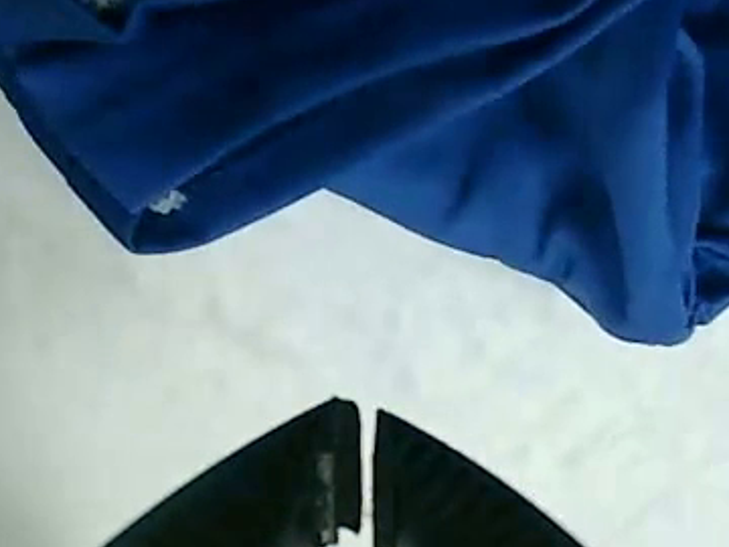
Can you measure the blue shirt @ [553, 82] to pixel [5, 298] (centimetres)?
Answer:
12.4
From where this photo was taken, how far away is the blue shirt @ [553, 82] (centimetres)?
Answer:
14.9
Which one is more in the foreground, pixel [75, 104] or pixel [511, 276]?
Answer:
pixel [75, 104]
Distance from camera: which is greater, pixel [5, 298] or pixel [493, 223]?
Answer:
pixel [5, 298]
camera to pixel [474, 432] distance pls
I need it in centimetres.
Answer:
20.2
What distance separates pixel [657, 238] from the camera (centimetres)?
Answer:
14.9
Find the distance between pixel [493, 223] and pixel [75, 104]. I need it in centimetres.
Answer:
7.4
